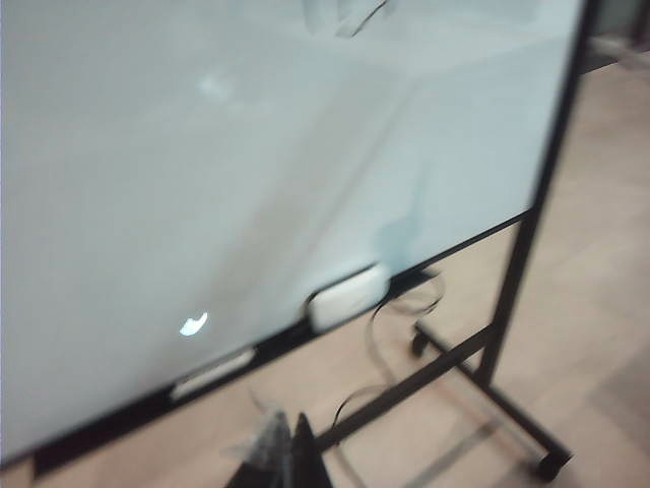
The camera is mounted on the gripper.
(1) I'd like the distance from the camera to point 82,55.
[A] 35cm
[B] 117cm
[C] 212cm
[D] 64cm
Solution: [A]
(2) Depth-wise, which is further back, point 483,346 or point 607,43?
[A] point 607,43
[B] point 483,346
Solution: [A]
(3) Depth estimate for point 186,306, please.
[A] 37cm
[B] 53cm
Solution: [B]
